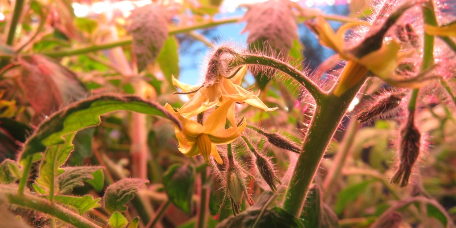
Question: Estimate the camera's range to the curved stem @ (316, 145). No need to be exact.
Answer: Somewhere near 0.08 m.

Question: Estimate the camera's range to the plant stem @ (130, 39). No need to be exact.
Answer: Somewhere near 0.17 m.

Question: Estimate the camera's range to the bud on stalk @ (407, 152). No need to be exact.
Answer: Somewhere near 0.08 m.

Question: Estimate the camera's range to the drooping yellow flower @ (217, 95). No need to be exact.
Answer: Somewhere near 0.08 m.

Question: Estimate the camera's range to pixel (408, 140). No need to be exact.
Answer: Somewhere near 0.08 m.

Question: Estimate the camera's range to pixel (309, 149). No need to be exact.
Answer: Somewhere near 0.08 m.

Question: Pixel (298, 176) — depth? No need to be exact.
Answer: I'd estimate 0.08 m.

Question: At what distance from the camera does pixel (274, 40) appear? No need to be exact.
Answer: About 0.12 m.

